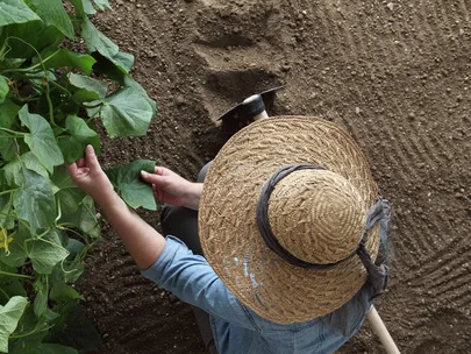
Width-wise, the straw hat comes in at 0.4 m.
